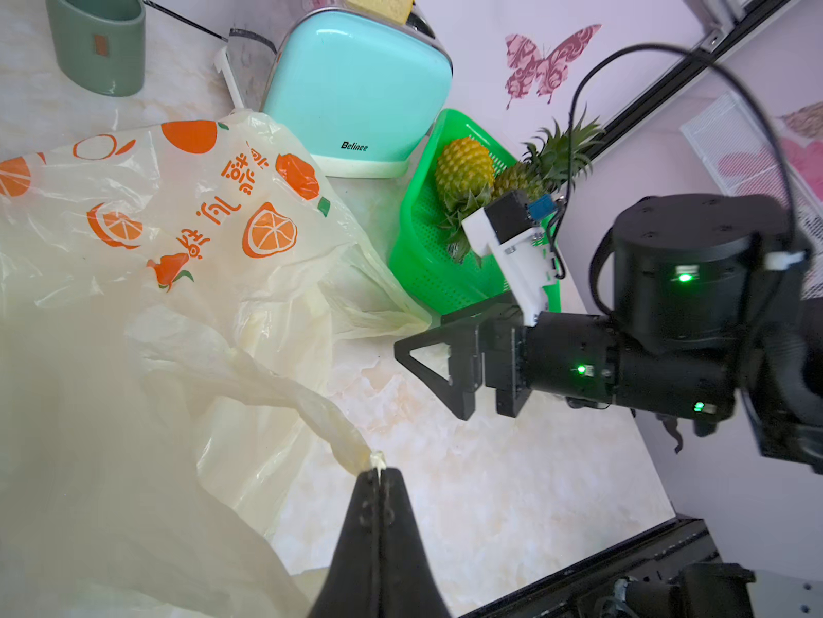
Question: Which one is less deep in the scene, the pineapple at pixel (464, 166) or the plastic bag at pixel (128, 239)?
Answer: the plastic bag

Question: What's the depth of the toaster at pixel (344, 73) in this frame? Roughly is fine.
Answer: 0.37 m

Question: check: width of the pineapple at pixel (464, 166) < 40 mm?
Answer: nope

